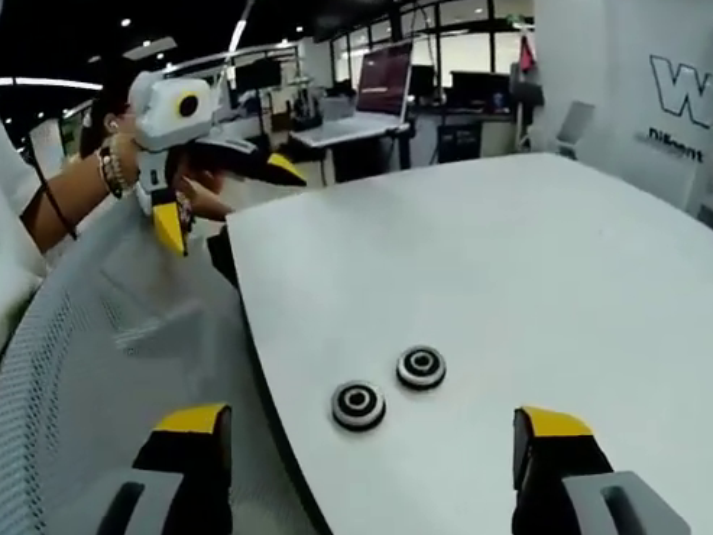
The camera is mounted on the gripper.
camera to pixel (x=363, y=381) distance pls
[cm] Roughly 24.4 cm.
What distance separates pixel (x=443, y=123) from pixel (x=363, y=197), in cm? Roughly 170.4 cm.
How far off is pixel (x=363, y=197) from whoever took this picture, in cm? Roughly 61.9 cm.
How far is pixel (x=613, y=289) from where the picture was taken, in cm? Roughly 31.3 cm.
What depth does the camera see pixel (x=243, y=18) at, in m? Roughly 3.096 m.
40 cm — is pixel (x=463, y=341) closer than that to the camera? Yes.
